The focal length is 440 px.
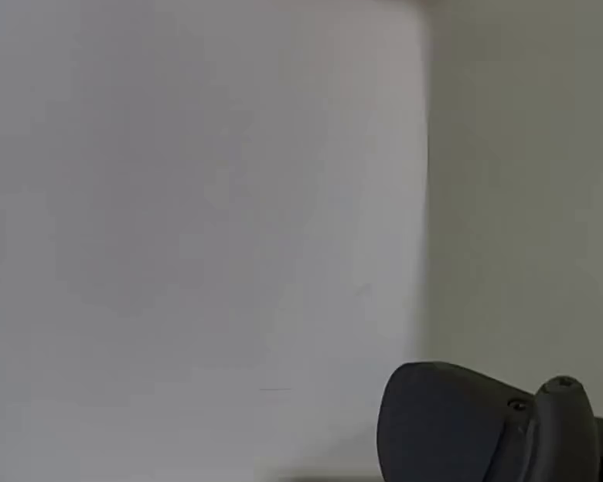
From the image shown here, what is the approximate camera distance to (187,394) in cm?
133.5

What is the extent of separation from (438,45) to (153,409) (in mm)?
1338

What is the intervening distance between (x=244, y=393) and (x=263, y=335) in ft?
0.657

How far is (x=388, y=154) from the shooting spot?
4.013 ft

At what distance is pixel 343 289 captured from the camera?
127.4 cm

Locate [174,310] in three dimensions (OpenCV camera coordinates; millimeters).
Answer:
(-374, 219, 1298)

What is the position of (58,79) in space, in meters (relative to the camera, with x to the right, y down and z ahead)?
(-0.776, -0.527, 1.209)

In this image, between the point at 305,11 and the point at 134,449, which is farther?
the point at 134,449

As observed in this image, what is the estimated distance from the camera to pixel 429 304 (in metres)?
1.173

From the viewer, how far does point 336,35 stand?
1.187 m

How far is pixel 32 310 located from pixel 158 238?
56.0cm

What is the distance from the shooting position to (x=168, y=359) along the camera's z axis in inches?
52.01

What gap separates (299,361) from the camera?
1.307 m

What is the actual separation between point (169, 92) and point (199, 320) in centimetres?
69.7

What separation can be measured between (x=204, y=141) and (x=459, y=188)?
2.339ft

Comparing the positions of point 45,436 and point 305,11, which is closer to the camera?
point 305,11

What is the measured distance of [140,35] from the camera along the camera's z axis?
1189mm

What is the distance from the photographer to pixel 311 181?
4.061 ft

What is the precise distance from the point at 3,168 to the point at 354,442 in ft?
4.903

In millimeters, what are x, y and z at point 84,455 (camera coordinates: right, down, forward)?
(-715, 834, 1392)
